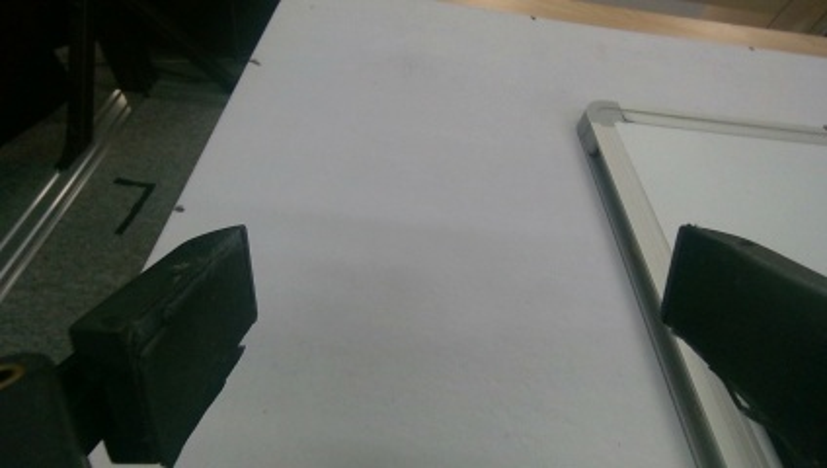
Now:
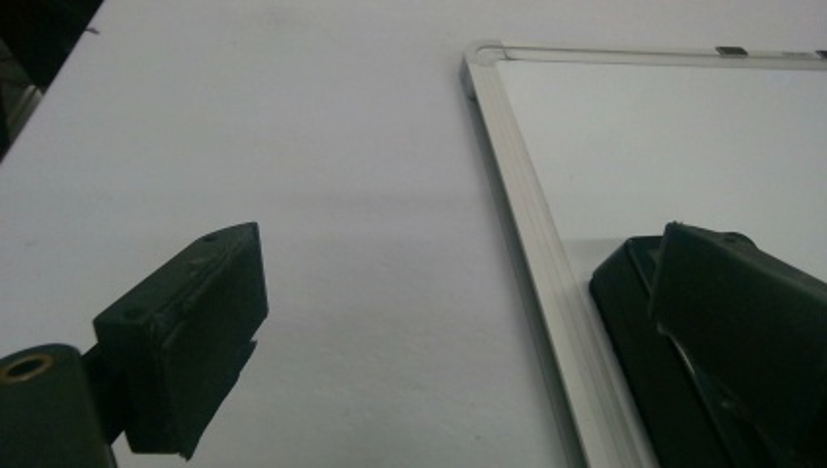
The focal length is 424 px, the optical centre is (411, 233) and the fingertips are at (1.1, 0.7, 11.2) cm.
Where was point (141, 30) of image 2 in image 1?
[293, 64]
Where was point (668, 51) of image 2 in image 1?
[772, 125]
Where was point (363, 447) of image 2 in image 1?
out of view
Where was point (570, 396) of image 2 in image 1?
[711, 428]
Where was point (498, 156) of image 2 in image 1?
[626, 211]
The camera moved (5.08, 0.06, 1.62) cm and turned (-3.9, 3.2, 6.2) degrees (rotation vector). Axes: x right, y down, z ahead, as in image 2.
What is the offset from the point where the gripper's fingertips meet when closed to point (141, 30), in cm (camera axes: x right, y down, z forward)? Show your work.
Same point in image 1: (293, 64)
Lens distortion: small
Without the rotation = (293, 64) rotated by (3.9, -3.2, -6.2) degrees = (243, 42)
Parallax in x = 243 - 141 = 102 px
Pixels from centre = 243 - 411 = -168 px
Depth = (focal length × move right - pixels from centre × move ahead) / parallax = (424 × 5.08 - (-168) × 1.62) / 102 = (2153.92 - (-272.16)) / 102 = 2426.08 / 102 = 23.8 cm
Right of the camera ≈ -15.4 cm
Down from the camera ≈ -11.5 cm
Offset = (right, down, depth) - fingertips = (-15.4, -11.5, 23.8) - (1.1, 0.7, 11.2) = (-16.5, -12.2, 12.6) cm
If I closed now, would that point be between the fingertips? no
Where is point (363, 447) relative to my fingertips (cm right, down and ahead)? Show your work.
Same point in image 1: out of view, so can't triangulate
Depth ≈ 12.4 cm
Right of the camera = (x - centre x) × depth / focal length = (363 - 411) × 12.4 / 424 = -1.4 cm
Down from the camera = (y - centre y) × depth / focal length = (447 - 233) × 12.4 / 424 = 6.3 cm
Offset = (right, down, depth) - fingertips = (-1.4, 6.3, 12.4) - (1.1, 0.7, 11.2) = (-2.5, 5.6, 1.2) cm
If I closed now, would that point be between the fingertips? no
